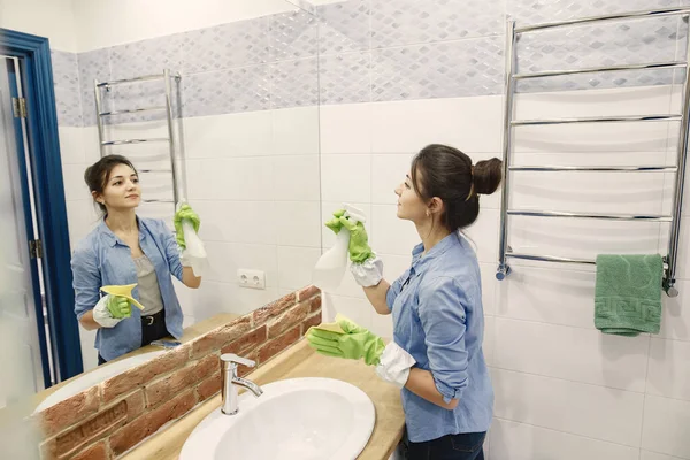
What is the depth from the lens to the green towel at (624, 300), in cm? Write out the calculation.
Edges: (628, 254), (628, 335)
True size parallel to the image plane ≈ 24.0 cm
Size in pixels = 335 - 254 = 81 px
Focal length ≈ 450 px
Depth = focal length · true size / size in pixels = 450 · 24.0 / 81 = 133.3 cm
